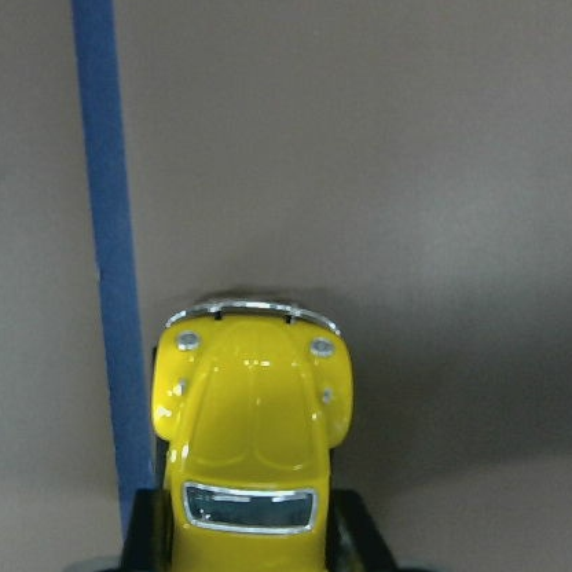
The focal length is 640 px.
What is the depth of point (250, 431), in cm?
13.8
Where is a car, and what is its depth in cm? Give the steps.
Location: (252, 376)
Endpoints: (164, 463), (330, 463)
Size in pixels = 330 − 164 = 166 px
Actual size ≈ 3.6 cm
Depth = focal length × actual size ÷ size in pixels = 640 × 3.6 ÷ 166 = 13.9 cm
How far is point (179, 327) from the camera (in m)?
0.150
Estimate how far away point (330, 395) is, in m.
0.146
